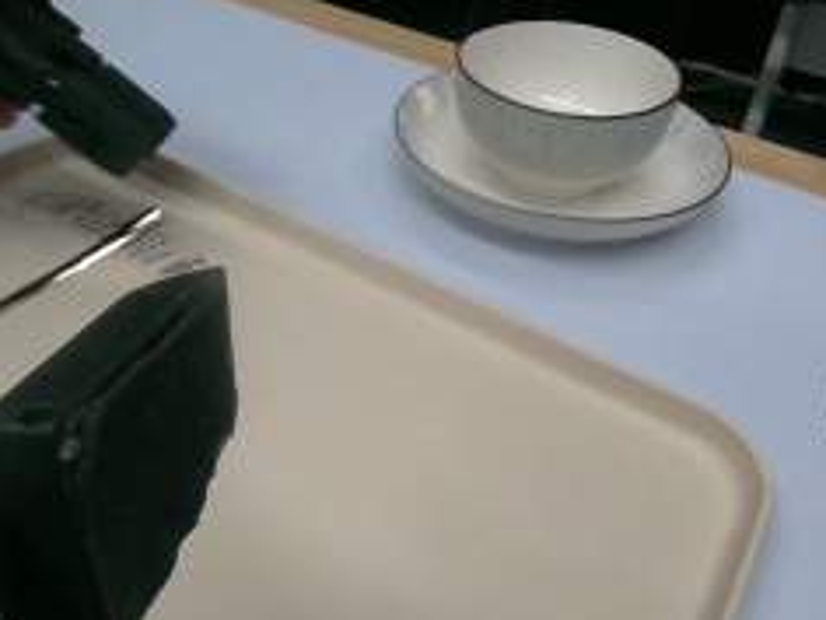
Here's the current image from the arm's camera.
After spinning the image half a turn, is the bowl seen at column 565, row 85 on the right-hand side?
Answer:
no
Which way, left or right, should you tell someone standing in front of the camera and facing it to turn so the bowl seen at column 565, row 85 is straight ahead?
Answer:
left
